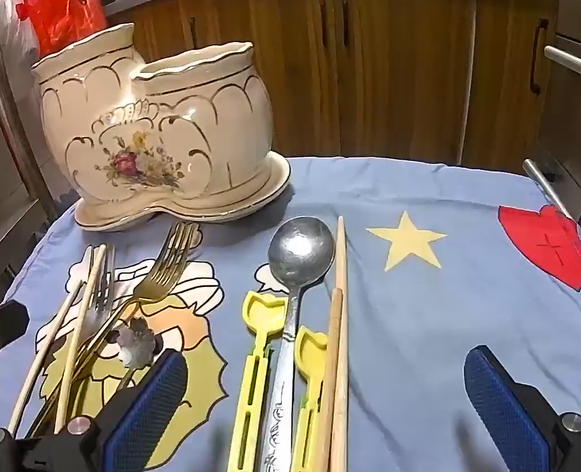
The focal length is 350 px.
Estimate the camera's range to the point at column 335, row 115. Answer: Roughly 1.048 meters from the viewpoint.
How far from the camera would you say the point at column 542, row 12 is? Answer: 0.392 meters, roughly.
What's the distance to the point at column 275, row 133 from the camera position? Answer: 1.124 meters, roughly.
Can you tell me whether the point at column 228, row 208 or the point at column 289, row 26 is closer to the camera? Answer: The point at column 228, row 208 is in front.
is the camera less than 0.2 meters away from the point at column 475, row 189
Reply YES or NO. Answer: NO
